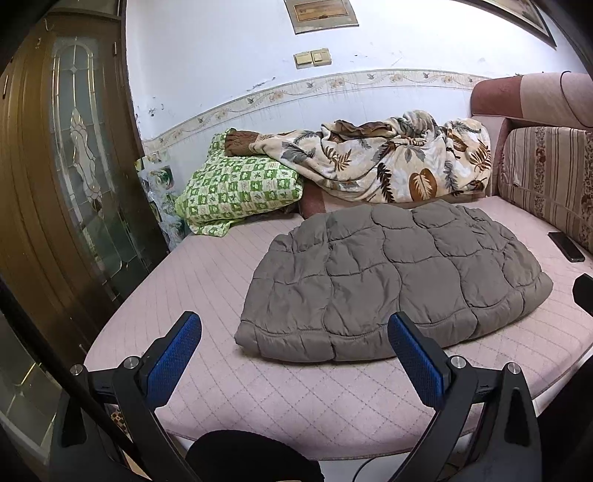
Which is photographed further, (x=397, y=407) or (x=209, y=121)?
(x=209, y=121)

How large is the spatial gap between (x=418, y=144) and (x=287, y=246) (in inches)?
29.32

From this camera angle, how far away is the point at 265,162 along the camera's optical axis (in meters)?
0.778

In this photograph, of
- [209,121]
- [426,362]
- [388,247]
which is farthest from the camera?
[209,121]

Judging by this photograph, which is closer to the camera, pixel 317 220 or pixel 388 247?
pixel 388 247

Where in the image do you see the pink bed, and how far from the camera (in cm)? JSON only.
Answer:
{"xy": [297, 400], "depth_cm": 25.0}

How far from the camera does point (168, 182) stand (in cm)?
103.0

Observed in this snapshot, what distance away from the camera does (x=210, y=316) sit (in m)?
0.439

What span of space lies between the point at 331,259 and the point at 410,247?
0.129 metres

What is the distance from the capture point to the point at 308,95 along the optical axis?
2.983ft

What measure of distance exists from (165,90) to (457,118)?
1584 millimetres

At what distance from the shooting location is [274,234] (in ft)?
2.496

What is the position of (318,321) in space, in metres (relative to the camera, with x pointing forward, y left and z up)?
(0.275, -0.029, -0.093)

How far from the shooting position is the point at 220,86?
0.922 m

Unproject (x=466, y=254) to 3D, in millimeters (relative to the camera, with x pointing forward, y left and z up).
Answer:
(286, -270, -11)

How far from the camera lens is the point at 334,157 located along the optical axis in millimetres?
776

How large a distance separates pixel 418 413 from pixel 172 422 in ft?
1.113

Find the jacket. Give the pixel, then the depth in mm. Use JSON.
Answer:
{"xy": [393, 282], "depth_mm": 285}

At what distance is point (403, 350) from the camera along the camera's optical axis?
0.088 meters
